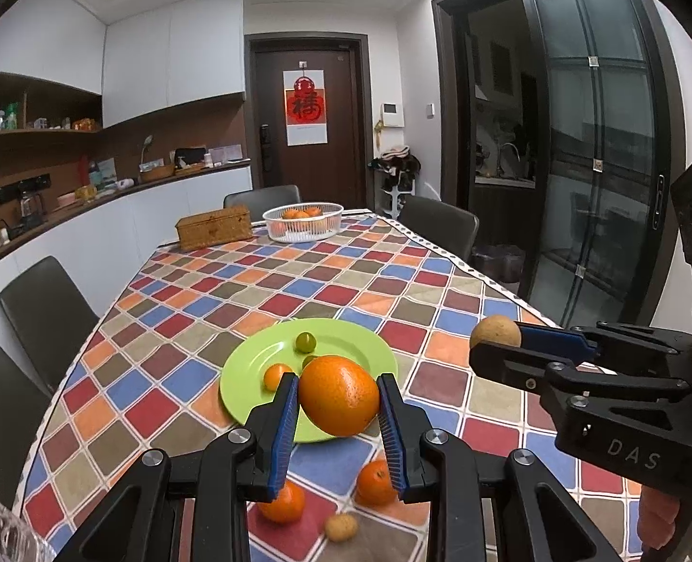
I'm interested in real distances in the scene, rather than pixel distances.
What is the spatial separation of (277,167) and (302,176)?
8.59 inches

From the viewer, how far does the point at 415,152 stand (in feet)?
6.93

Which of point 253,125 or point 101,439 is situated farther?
point 253,125

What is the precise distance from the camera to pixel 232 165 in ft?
5.62

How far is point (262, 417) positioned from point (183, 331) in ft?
1.49

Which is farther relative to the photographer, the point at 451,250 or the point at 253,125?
the point at 253,125

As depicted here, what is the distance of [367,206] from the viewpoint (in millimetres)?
2413

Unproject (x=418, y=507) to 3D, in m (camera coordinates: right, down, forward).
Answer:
(0.065, 0.193, 0.194)

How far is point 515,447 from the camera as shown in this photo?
0.775ft

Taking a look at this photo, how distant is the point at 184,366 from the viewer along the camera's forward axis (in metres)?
0.37

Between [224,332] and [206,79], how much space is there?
1.79 meters

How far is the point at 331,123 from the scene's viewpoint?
86.61 inches

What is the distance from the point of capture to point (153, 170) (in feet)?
5.22

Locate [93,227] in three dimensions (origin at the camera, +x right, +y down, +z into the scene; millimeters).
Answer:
(-1269, -309, 1075)

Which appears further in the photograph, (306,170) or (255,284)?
(306,170)

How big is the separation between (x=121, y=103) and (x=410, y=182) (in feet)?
7.09

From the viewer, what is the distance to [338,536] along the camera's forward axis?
0.533 ft
